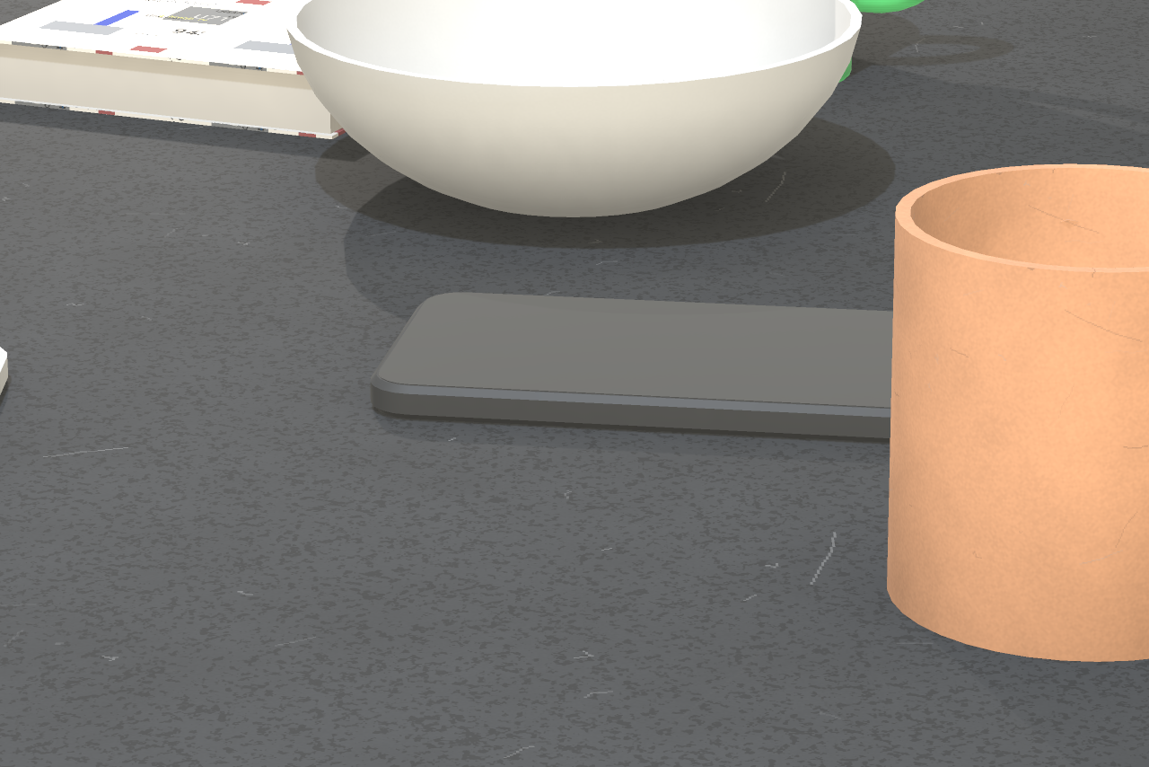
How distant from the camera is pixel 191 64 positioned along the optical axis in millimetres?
1166

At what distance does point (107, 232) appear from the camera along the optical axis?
1.063 m

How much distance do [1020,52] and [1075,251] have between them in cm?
42.9

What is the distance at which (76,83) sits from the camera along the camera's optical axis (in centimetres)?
118.3

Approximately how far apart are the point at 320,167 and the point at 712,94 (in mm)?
144

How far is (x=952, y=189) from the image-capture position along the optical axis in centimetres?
81.3

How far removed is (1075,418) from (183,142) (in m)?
0.447

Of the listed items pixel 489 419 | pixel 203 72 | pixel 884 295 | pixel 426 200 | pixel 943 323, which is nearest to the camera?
pixel 943 323

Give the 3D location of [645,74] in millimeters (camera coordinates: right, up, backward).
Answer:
(21, 89, -1154)

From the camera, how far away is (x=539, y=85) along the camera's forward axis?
1.018m

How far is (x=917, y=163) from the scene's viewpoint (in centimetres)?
112.5

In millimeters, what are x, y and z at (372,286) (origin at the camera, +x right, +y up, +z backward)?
(-51, 25, -1015)

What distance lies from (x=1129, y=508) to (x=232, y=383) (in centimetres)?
25.7

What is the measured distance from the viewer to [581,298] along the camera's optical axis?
3.204 feet

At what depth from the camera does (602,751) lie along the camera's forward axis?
737 millimetres

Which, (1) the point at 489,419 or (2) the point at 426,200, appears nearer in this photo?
(1) the point at 489,419

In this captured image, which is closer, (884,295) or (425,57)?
(884,295)
